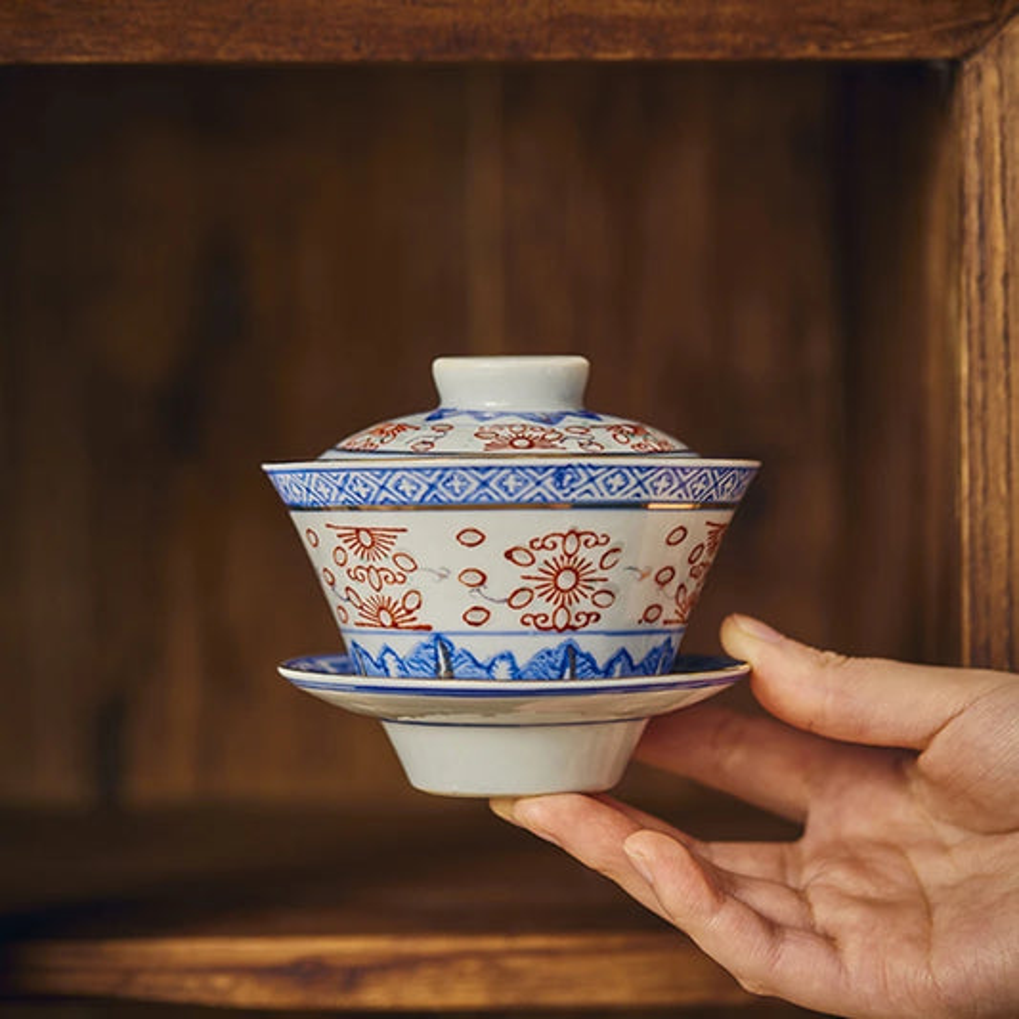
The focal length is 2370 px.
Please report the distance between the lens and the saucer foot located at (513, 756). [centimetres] 48.6 centimetres
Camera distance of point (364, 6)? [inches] 19.8 inches
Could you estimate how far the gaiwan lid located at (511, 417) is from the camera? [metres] 0.487 metres
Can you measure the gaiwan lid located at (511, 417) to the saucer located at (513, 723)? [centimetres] 6.3 centimetres
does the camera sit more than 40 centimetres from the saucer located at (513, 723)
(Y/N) Y
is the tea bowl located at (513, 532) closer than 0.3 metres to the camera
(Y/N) N
